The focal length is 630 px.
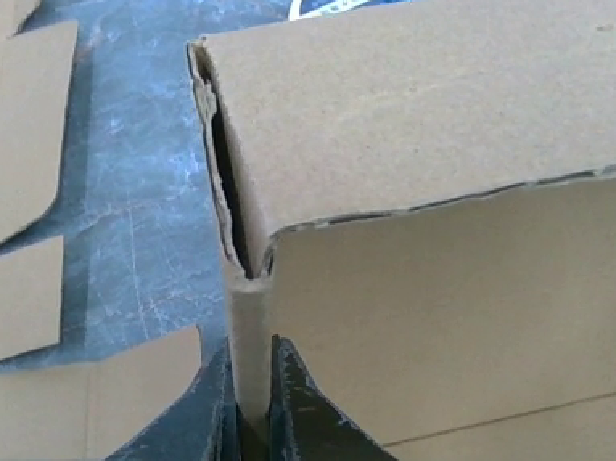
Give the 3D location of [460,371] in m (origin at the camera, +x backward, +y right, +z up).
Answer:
(-0.216, 0.052, -0.048)

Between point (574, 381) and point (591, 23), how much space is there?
6.42 inches

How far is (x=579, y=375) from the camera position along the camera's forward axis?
0.237m

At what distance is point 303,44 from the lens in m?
0.113

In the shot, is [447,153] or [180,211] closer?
[447,153]

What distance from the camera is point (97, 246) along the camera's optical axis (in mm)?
317

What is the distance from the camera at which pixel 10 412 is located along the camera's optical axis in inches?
10.43

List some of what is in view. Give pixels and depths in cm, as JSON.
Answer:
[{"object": "paper box", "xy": [499, 163], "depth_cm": 9.3}]

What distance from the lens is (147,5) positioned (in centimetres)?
42.6

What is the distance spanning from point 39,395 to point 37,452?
0.026m

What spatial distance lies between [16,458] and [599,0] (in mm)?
260

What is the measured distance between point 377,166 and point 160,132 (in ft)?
0.946

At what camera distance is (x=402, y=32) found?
0.115 meters

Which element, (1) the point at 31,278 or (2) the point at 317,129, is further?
(1) the point at 31,278

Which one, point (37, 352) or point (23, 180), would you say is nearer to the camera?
point (37, 352)

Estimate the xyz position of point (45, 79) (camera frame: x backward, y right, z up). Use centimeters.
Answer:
(-36.5, -15.4, 8.8)

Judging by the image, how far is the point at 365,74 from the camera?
106mm

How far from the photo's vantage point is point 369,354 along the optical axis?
19.5 centimetres
